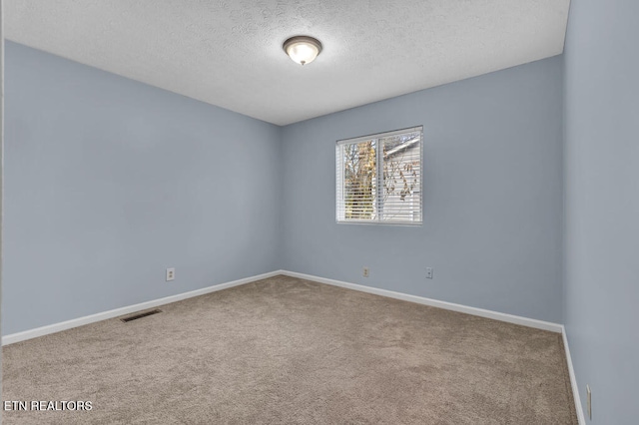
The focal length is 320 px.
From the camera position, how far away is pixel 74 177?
3.07m

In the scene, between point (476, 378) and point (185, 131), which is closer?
point (476, 378)

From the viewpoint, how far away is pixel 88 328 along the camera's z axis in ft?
9.96

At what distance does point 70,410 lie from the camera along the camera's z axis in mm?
1853

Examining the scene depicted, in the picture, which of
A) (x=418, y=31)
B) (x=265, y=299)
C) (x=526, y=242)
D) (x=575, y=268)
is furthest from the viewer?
(x=265, y=299)

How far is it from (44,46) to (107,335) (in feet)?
8.52

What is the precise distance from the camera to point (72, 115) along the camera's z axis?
306 cm

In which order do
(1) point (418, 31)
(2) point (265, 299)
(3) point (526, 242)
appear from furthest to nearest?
(2) point (265, 299) → (3) point (526, 242) → (1) point (418, 31)

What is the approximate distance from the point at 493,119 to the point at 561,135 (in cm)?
61

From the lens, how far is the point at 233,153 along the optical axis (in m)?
4.57

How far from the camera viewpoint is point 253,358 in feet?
8.09

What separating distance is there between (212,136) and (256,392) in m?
3.30

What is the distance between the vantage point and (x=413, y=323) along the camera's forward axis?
3.16 m

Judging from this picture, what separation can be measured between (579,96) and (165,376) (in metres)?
3.12

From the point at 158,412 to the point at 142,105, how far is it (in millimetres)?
3097

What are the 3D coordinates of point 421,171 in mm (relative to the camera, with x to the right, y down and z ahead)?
(1201, -486, 3793)

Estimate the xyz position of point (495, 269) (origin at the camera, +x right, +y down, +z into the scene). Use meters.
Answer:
(1.78, 0.58, 3.26)

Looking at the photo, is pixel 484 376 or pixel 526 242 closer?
pixel 484 376

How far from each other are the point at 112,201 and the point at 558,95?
4418 mm

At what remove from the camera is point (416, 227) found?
12.5 feet

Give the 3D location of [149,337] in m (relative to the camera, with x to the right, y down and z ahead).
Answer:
(-1.50, 1.10, 2.84)

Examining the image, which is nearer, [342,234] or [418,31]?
[418,31]

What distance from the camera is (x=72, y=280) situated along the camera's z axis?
307 centimetres
